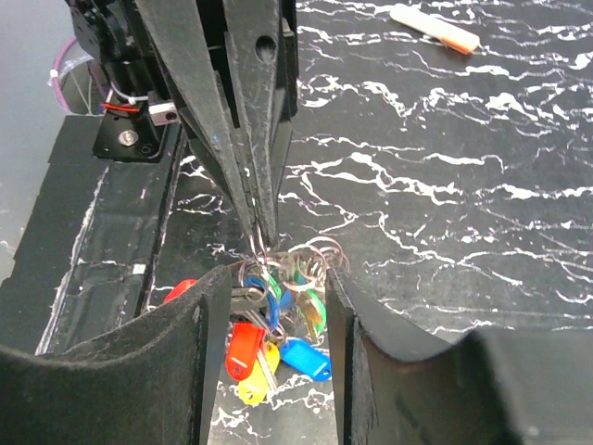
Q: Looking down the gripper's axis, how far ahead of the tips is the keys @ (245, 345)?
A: 2.9 centimetres
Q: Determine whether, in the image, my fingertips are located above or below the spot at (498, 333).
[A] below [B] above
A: B
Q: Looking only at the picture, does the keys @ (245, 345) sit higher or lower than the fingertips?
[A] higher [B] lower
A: B
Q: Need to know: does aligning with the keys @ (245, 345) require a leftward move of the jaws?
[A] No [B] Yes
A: B
